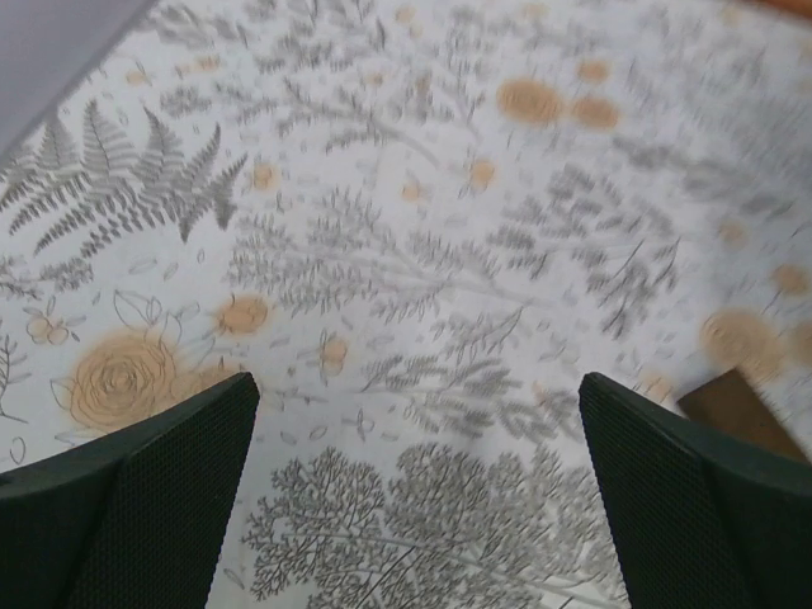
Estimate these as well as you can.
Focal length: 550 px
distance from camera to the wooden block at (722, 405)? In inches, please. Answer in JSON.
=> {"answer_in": 9}
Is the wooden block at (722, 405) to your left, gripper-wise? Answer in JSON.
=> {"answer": false}
